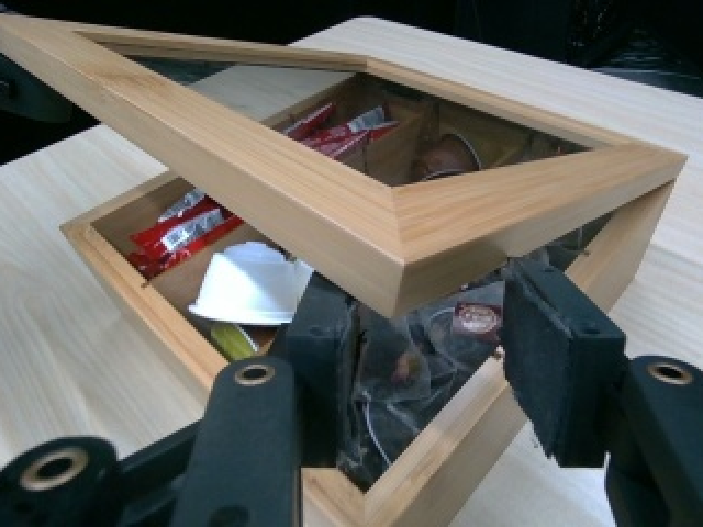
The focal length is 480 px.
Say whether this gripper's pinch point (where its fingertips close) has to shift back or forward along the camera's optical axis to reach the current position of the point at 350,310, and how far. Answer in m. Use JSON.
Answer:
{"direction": "back", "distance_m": 0.031}

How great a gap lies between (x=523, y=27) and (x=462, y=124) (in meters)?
1.578

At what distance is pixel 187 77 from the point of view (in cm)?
23.1

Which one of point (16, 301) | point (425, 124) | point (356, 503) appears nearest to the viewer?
point (356, 503)

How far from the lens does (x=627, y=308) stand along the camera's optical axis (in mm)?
266

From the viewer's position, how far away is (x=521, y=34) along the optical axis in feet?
5.304

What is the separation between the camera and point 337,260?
3.28 inches

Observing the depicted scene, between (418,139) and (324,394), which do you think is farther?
(418,139)

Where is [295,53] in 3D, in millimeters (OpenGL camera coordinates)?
(-34, 130, -299)

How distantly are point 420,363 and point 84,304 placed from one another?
238 millimetres

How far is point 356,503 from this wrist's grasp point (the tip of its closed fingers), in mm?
74

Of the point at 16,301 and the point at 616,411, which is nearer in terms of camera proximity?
the point at 616,411

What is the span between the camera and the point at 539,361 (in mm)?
76

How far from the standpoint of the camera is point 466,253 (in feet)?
0.278

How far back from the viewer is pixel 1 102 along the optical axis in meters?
0.211

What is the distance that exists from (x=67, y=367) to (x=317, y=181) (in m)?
0.260

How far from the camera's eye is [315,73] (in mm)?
311

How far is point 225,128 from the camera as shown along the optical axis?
5.05 inches

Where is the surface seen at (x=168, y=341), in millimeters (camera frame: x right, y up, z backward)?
(-73, -31, -197)

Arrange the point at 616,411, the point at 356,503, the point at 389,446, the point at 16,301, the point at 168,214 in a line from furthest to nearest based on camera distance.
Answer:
1. the point at 16,301
2. the point at 168,214
3. the point at 389,446
4. the point at 356,503
5. the point at 616,411

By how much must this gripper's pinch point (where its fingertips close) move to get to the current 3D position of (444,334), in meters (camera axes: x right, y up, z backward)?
(0.023, -0.025, -0.094)

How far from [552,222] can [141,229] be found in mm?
237

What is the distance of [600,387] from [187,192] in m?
0.267

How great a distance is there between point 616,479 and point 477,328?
0.134 m

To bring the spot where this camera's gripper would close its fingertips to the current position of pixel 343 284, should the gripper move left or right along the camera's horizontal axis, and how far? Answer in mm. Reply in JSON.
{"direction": "left", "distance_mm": 19}

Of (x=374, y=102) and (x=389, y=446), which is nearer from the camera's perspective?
(x=389, y=446)

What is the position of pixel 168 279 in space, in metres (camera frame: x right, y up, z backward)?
(-0.084, -0.008, -0.228)
